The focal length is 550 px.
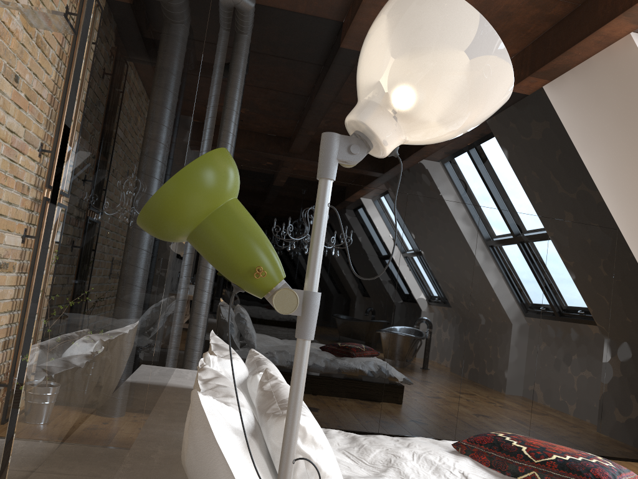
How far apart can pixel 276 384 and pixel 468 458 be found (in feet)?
3.92

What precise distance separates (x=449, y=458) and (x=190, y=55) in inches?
78.4

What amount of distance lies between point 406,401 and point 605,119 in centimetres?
281

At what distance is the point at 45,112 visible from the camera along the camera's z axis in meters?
3.50

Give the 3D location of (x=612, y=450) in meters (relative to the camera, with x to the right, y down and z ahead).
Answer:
(2.55, 1.84, 4.81)

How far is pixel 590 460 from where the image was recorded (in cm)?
236

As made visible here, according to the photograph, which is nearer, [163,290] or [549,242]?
[163,290]

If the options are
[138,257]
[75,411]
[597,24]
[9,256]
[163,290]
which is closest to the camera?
[75,411]

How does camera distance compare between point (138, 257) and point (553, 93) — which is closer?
point (138, 257)

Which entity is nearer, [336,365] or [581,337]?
[336,365]

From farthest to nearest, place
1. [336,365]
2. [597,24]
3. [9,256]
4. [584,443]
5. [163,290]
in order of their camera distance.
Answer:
[584,443] → [336,365] → [597,24] → [9,256] → [163,290]

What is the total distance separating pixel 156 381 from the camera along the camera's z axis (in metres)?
2.28

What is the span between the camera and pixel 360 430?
4.46 m

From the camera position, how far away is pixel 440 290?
4659mm

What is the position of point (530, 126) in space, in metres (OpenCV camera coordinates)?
(1.88, -1.00, 4.91)

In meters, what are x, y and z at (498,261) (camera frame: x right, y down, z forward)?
(1.55, 0.19, 4.77)

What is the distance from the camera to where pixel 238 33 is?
4.29m

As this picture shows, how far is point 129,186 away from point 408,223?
3.71 metres

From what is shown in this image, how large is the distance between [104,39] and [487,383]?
4507 mm

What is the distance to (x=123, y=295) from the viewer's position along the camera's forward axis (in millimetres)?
1247

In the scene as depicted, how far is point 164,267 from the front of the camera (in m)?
1.97

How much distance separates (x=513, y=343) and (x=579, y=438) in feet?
3.34

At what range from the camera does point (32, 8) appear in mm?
2288
